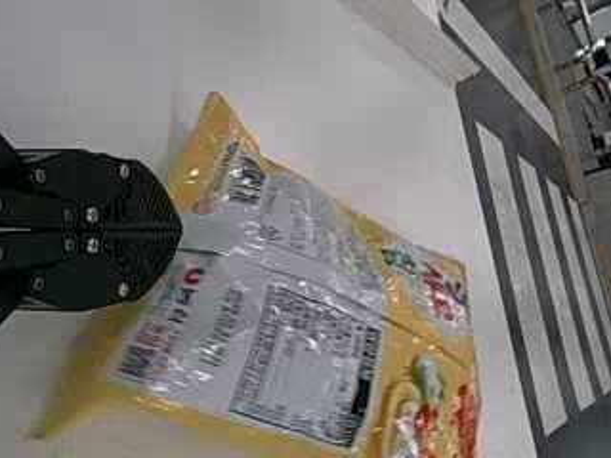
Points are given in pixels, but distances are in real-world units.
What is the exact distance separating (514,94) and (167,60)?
5020mm

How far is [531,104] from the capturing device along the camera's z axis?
5076 mm

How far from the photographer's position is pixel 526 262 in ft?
10.584

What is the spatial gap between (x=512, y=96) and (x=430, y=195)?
183.31 inches

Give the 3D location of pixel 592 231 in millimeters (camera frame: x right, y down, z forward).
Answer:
(3999, 40, 5744)

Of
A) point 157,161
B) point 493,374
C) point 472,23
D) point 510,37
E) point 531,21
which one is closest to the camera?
point 157,161

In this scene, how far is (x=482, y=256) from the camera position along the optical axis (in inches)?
21.31

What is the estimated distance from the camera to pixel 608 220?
6466 millimetres

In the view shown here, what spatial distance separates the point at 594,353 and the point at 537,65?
165.17 inches

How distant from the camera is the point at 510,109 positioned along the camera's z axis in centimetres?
416.3

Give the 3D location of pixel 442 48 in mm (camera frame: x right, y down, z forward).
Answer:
(187, -247, 565)

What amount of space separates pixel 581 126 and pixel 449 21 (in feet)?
16.179

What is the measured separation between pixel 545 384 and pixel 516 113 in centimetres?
276.6

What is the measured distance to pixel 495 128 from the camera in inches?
141.10

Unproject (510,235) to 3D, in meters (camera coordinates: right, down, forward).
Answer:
(1.543, 0.051, 3.114)

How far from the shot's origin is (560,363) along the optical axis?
3209 mm

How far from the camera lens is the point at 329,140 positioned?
36.4 cm

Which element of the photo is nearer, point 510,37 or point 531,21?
point 510,37

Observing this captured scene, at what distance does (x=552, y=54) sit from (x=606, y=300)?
3771mm

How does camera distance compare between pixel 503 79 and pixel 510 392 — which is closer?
pixel 510 392

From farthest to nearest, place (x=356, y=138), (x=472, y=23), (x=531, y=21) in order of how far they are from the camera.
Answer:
(x=531, y=21), (x=472, y=23), (x=356, y=138)

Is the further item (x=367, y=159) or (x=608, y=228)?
(x=608, y=228)

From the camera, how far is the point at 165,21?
0.276 meters
